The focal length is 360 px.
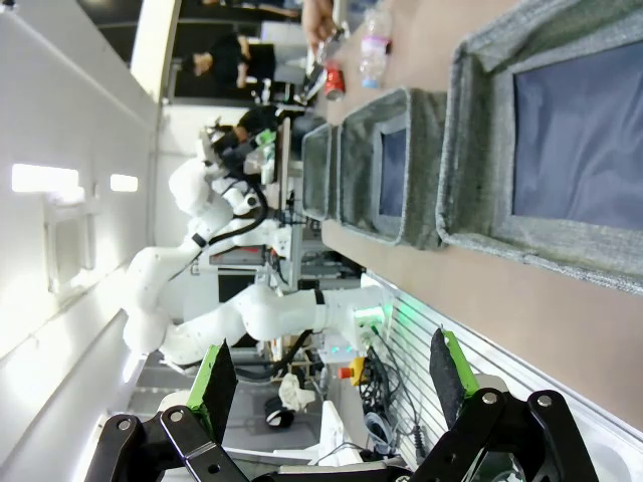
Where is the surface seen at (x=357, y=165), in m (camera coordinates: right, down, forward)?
(0.074, -0.169, 0.720)

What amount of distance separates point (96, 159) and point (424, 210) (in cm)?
391.9

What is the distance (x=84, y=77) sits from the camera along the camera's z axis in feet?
9.217

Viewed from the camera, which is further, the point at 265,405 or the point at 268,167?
the point at 265,405

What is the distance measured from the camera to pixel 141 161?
4984 mm

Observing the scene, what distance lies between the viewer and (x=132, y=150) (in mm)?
4555

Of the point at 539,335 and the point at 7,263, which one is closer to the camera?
the point at 539,335

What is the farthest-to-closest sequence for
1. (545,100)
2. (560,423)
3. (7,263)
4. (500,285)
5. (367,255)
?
(7,263), (367,255), (500,285), (545,100), (560,423)

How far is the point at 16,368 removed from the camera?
5.317 ft

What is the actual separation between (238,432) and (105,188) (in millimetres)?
3102

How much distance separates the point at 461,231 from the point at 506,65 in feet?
0.634

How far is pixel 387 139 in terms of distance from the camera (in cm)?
67.2

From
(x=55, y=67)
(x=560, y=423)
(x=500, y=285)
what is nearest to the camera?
(x=560, y=423)

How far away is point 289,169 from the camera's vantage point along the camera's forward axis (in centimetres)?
241.7

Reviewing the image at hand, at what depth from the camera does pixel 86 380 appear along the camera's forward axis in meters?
2.707

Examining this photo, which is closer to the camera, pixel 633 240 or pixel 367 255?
pixel 633 240

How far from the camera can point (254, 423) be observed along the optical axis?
3809mm

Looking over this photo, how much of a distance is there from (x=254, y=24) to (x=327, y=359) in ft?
16.214

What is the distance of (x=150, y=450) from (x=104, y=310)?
4008mm

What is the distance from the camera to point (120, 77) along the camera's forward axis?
3848 mm

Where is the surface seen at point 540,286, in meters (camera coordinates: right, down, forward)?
(0.221, 0.037, 0.323)

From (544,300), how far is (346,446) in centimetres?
83.7

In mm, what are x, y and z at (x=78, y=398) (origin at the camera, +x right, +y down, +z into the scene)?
(-2059, 1266, 2471)
